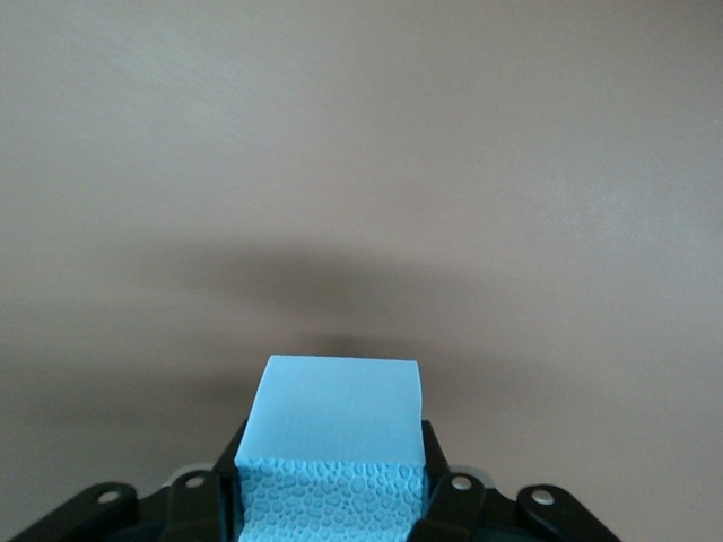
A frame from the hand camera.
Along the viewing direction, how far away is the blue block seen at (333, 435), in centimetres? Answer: It's roughly 13.5 centimetres from the lens.
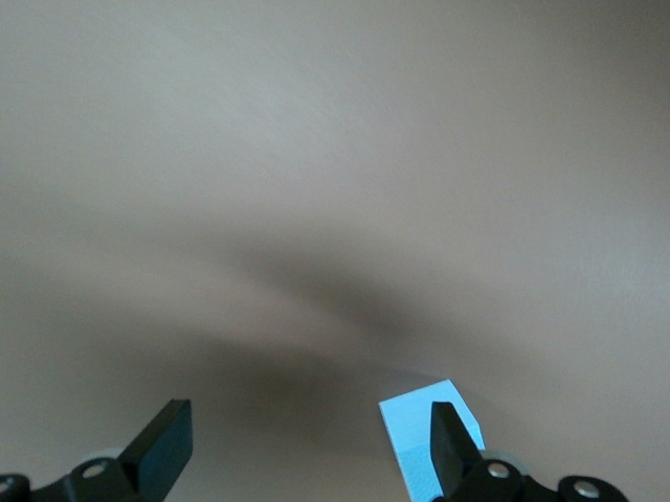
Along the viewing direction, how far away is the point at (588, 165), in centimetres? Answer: It's roughly 27.6 centimetres from the lens.
